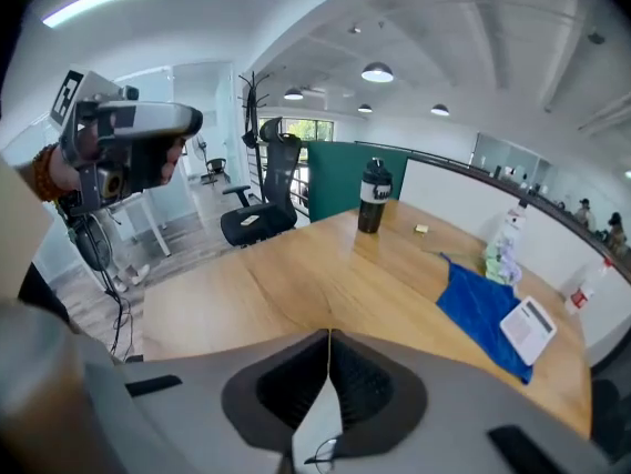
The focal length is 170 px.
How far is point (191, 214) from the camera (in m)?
2.45
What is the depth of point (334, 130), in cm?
552.6
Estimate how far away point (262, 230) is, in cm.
112.5
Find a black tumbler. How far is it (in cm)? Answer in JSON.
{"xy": [374, 199], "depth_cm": 43.4}
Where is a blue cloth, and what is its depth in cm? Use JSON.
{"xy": [477, 308], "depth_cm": 27.3}
